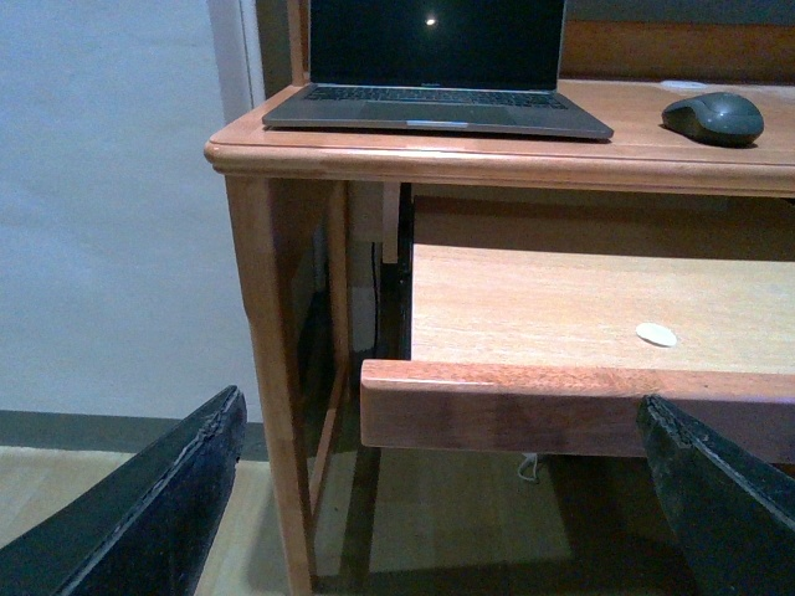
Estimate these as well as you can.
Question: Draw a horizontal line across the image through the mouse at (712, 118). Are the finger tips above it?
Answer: no

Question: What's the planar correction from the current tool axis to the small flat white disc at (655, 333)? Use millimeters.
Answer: right by 157 millimeters; down by 104 millimeters

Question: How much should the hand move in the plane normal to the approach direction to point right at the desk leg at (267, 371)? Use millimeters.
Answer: left by 141 millimeters; down by 245 millimeters

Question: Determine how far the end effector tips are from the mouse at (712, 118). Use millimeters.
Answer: 435 millimeters

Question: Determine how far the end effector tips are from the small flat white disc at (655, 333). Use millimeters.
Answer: 265 millimeters

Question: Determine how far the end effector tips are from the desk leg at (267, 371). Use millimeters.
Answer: 434 millimeters

